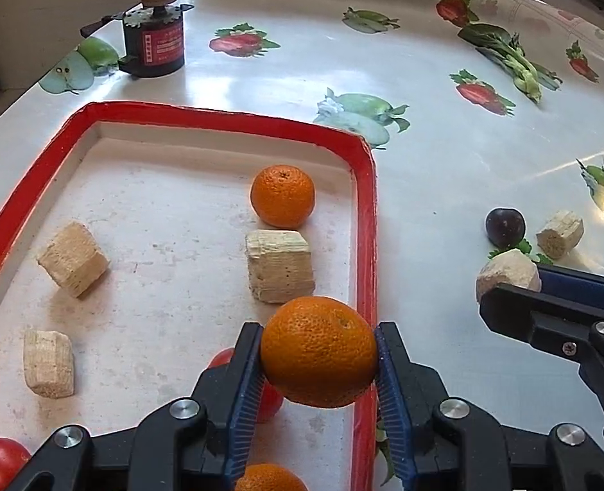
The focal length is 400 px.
<question>distance camera the spot at <341, 166></question>
<answer>~26.5 cm</answer>
<question>Give the depth of the spot at <150, 418> relative to the camera.</question>
<answer>~7.6 cm</answer>
<question>Is the gap between the camera and the spot at <579, 336> smaller than 5 cm? Return a boolean.</question>
<answer>false</answer>
<question>How much distance separates the camera from the spot at <323, 371>?</question>
<answer>~10.2 cm</answer>
<question>Is the spot at <317, 159> less than 40 cm from the camera? Return a boolean.</question>
<answer>true</answer>
<question>Tell me the distance between the camera and the spot at <36, 332>.</question>
<answer>~14.8 cm</answer>
<question>What's the depth to the spot at <310, 223>?</question>
<answer>~23.7 cm</answer>
